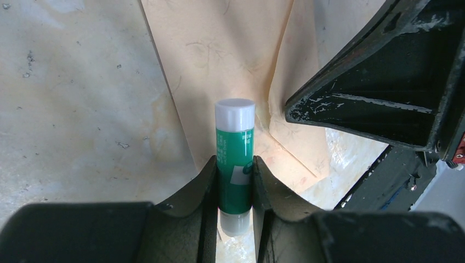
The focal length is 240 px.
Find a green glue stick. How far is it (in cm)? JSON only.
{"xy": [234, 109], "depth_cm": 10.8}
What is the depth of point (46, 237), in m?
0.031
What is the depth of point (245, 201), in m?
0.126
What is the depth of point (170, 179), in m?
0.142
